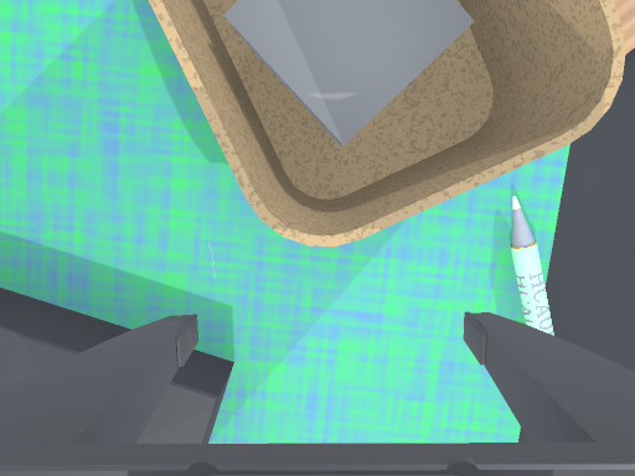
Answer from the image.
[request] Is the spot at (492, 422) to the gripper's left or to its right?
(A) left (B) right
[reply] B
[request] Along the tool's pointing axis, how far past the tip is the block at pixel (347, 50)?
[reply] 9 millimeters
[request] What's the planar correction from the current tool axis to the block at pixel (347, 50)?
(A) right by 5 millimeters, up by 78 millimeters (B) right by 5 millimeters, down by 78 millimeters
[reply] A
[request] I'm trying to aim at the spot at (414, 372) — tell me the sideways and up/down shift.
(A) left by 35 millimeters, up by 41 millimeters (B) right by 35 millimeters, down by 41 millimeters (C) right by 35 millimeters, up by 41 millimeters (D) left by 35 millimeters, down by 41 millimeters
[reply] B
[request] As the gripper's camera sees it, which way, up or down, to aim at the spot at (346, 434)?
(A) down (B) up
[reply] A
[request] How far does the hand need to go straight ahead to be even with the spot at (414, 372)?
(A) 119 millimeters (B) 59 millimeters (C) 29 millimeters (D) 243 millimeters
[reply] B
[request] How far must I translate sideways so my jaws align with the spot at (346, 434)?
[reply] right by 7 millimeters
